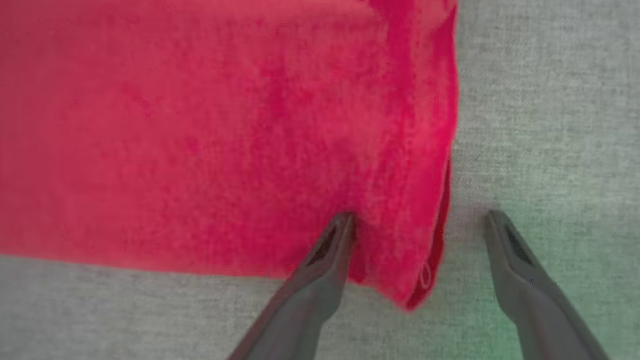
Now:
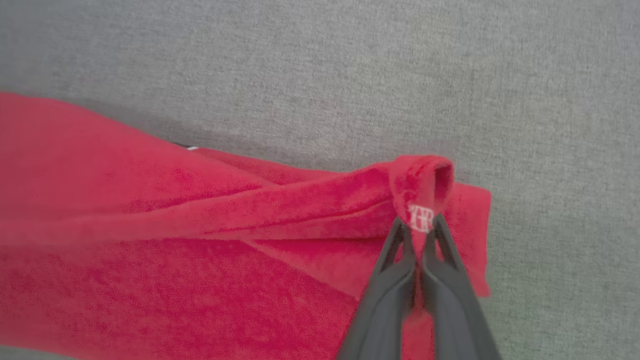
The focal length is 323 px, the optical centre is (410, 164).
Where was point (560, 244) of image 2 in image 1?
[614, 282]
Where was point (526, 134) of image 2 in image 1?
[549, 98]
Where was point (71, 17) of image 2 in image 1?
out of view
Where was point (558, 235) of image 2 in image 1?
[610, 268]
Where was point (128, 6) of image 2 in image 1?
out of view
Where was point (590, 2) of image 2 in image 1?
out of view
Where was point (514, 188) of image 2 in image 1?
[533, 199]
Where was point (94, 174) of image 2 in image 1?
out of view
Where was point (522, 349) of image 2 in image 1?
out of view
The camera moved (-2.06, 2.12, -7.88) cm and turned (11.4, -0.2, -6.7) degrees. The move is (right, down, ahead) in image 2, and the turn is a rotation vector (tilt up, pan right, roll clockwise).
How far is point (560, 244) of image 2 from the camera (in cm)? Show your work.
Match in image 1: (614, 282)
Lens distortion: small
Corrected for the turn = (614, 282) rotated by (-11.4, 0.2, 6.7) degrees = (617, 389)
Disparity in y = 389 − 244 = 145 px
Pixels from centre = 389 − 164 = 225 px
Depth = (focal length × move down − pixels from centre × move ahead) ÷ disparity = (323 × 2.12 − 225 × (-7.88)) ÷ 145 = (684.76 − (-1773)) ÷ 145 = 2457.76 ÷ 145 = 17.0 cm
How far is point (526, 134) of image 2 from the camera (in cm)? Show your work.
Match in image 1: (549, 98)
Lens distortion: small
Corrected for the turn = (549, 98) rotated by (-11.4, 0.2, 6.7) degrees = (551, 179)
Disparity in y = 179 − 134 = 45 px
Pixels from centre = 179 − 164 = 15 px
Depth = (focal length × move down − pixels from centre × move ahead) ÷ disparity = (323 × 2.12 − 15 × (-7.88)) ÷ 45 = (684.76 − (-118.2)) ÷ 45 = 802.96 ÷ 45 = 17.8 cm
